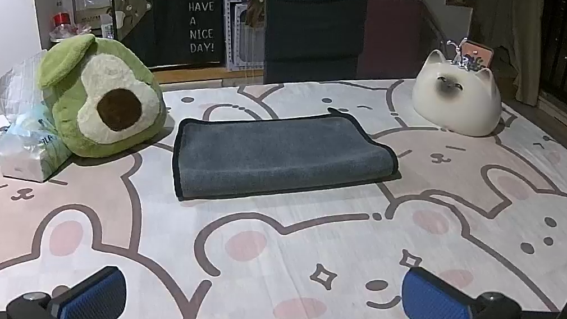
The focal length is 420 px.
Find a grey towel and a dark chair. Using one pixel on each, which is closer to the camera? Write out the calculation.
Grey towel: at (282, 155), depth ~ 58.6 cm
Dark chair: at (313, 33), depth ~ 140.3 cm
Depths: 58.6 < 140.3
Closer: grey towel
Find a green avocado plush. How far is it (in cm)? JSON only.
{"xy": [103, 95], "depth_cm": 56.2}
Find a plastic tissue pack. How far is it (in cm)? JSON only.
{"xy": [27, 145], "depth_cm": 51.2}
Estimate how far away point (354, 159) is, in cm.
55.0
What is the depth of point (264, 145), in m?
0.612
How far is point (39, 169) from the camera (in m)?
0.526
